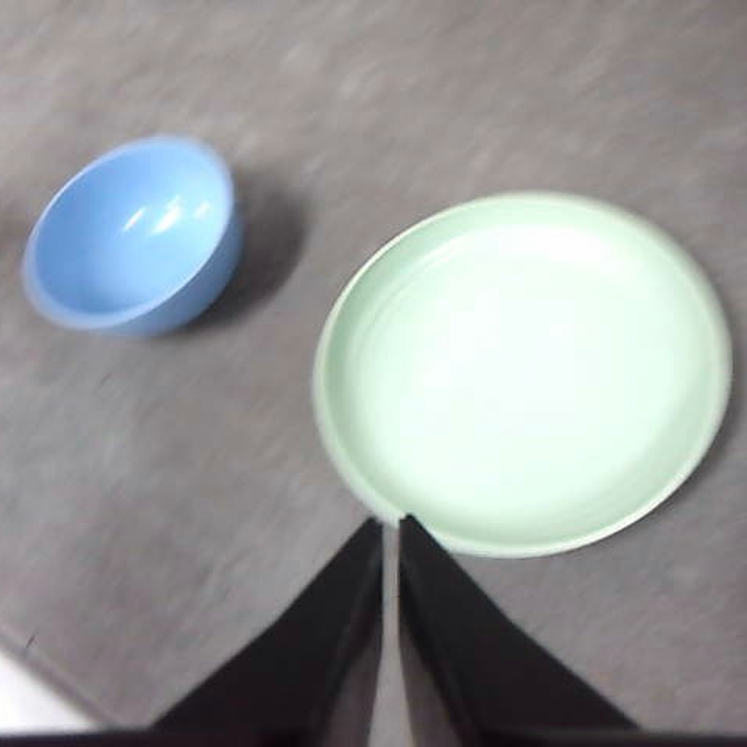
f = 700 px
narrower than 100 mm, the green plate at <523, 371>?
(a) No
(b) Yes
a
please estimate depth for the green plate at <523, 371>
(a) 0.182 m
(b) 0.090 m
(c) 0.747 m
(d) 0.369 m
d
